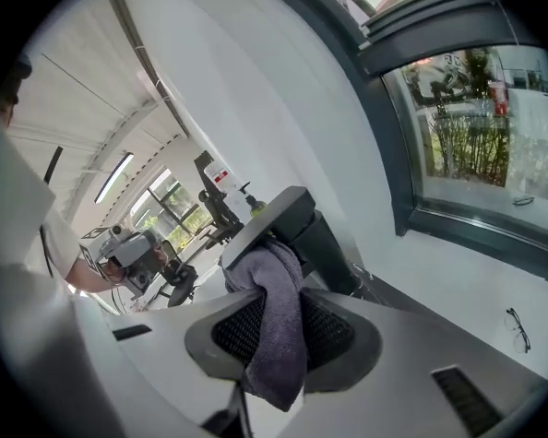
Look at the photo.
How far from pixel (264, 216) is pixel (197, 189) (meters)? Round it. -> 4.06 meters
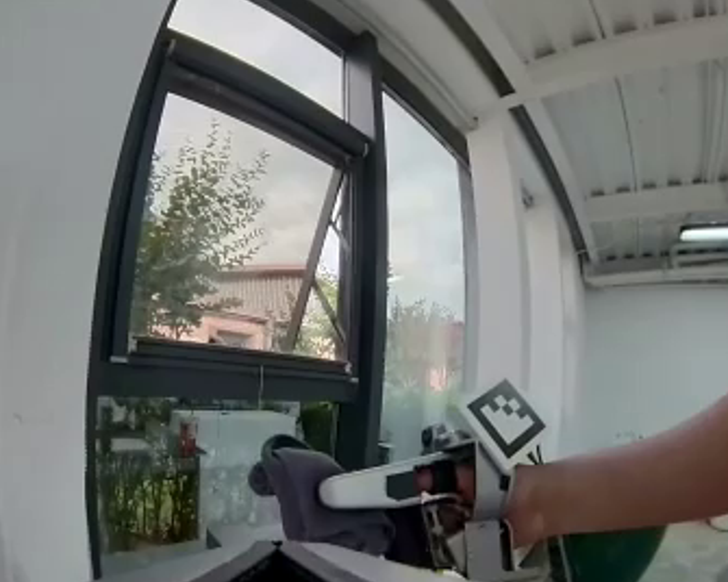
How far from pixel (483, 157) is pixel (568, 322) (meters)? Round it. -> 1.76 meters
